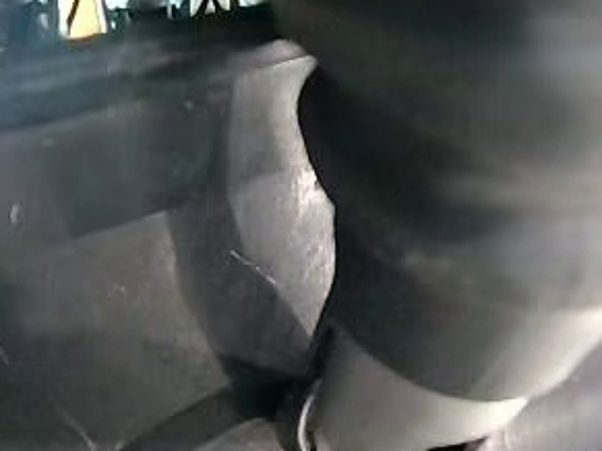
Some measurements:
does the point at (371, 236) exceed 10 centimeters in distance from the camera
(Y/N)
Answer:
N
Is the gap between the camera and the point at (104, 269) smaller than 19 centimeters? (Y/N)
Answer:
Y
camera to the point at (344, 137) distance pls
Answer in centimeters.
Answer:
7.9 centimeters
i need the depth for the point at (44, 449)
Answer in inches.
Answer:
4.3 inches
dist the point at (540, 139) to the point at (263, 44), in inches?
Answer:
2.1 inches
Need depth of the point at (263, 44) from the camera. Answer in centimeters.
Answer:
10.7 centimeters
